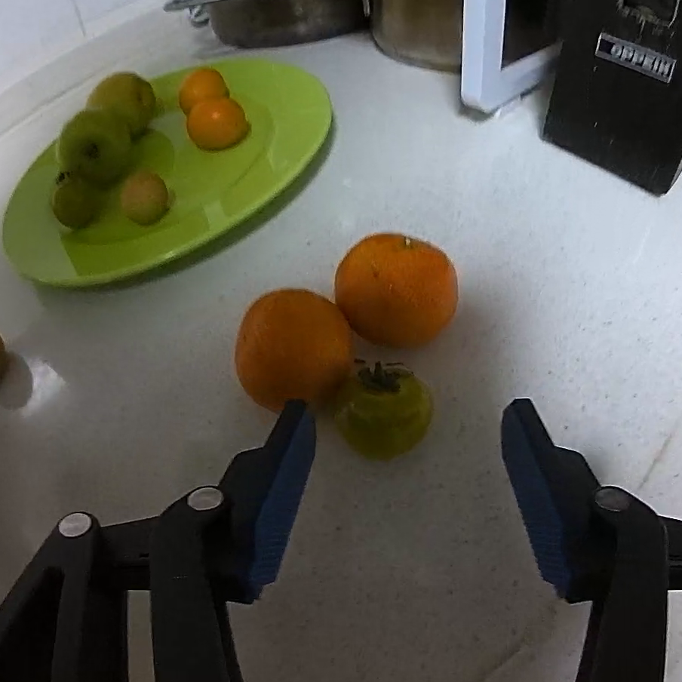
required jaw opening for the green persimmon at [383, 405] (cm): 3
